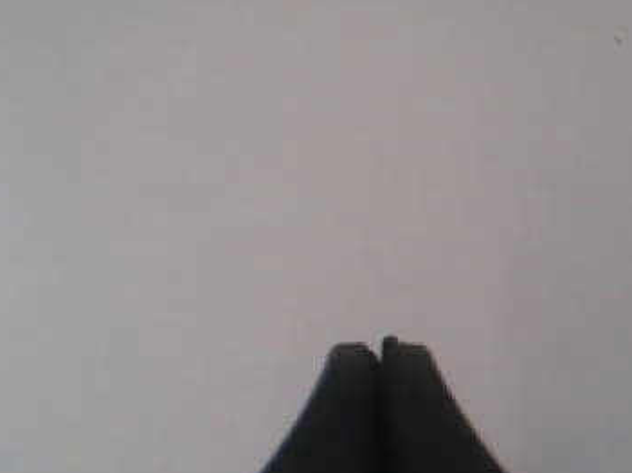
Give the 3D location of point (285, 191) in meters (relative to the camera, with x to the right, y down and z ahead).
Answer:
(-0.011, -0.016, 0.324)

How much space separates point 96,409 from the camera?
10.28 inches

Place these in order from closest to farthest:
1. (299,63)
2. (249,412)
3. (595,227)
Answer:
(249,412) → (595,227) → (299,63)

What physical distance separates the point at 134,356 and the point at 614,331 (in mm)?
148

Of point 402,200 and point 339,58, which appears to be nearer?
point 402,200

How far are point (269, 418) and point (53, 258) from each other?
97 millimetres

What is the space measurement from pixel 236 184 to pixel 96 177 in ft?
0.17

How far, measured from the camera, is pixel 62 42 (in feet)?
1.29

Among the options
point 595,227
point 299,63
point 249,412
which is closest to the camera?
point 249,412

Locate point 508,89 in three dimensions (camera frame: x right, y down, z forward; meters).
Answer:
(0.081, -0.062, 0.366)

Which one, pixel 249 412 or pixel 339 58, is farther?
pixel 339 58

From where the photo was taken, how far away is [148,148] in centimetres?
34.1

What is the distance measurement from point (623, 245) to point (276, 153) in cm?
13.2

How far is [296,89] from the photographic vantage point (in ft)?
1.21

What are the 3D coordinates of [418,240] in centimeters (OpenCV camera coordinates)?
(3.6, 0.1, 30.6)

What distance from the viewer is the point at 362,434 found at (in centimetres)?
9.2

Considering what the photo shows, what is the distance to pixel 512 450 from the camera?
0.817ft

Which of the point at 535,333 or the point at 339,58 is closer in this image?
the point at 535,333

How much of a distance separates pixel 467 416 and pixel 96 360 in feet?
0.36

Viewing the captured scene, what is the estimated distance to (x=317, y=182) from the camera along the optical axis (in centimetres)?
32.8

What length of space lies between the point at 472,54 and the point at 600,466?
0.657ft

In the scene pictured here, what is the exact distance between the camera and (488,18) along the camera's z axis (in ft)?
1.33

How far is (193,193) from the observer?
324mm
